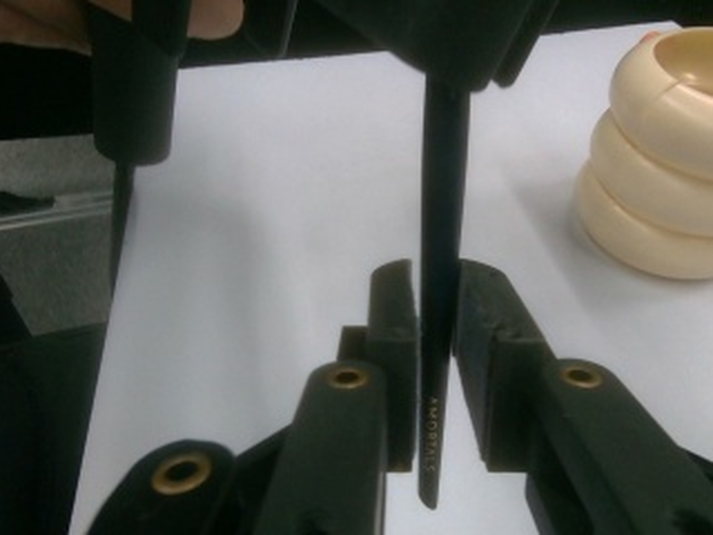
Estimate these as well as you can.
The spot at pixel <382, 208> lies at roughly 297 mm from the camera.
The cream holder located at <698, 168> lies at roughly 200 mm from the camera.
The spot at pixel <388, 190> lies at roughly 308 mm from the camera.
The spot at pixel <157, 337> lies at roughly 246 mm from the camera.
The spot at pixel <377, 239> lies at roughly 281 mm from the camera.
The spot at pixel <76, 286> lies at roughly 1170 mm from the camera.
